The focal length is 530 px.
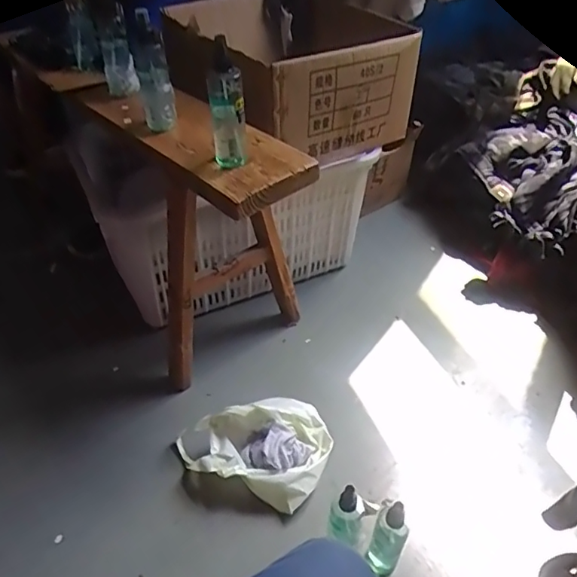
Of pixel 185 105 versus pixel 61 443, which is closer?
pixel 185 105

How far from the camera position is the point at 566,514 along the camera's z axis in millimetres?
577

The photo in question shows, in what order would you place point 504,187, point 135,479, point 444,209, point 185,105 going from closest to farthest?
point 185,105 → point 135,479 → point 504,187 → point 444,209

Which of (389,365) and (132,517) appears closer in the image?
(132,517)

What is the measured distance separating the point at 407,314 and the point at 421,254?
26.1cm

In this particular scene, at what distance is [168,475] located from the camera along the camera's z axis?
40.72 inches

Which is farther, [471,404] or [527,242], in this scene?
[527,242]

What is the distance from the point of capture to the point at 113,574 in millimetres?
953

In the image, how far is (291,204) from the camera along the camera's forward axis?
117.9 cm

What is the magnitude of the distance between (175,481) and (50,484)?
0.253m

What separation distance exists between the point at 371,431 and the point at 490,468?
0.232 meters

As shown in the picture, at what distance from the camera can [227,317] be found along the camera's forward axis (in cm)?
131.7

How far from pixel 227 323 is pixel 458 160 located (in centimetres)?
82.9

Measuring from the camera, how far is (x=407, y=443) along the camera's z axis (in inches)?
41.40

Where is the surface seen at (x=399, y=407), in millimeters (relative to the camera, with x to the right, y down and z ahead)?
(234, 251, 1118)

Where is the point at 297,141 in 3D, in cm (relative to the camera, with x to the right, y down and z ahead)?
(1.7, -29.6, 106.7)

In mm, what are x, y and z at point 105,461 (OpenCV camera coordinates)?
(-367, 347, 1067)

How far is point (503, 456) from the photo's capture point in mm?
1027

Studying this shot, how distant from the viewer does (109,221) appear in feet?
3.550

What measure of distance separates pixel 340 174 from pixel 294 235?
7.03 inches

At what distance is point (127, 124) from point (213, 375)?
0.549 metres

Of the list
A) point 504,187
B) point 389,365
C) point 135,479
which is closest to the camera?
point 135,479

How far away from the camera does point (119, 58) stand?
0.995m
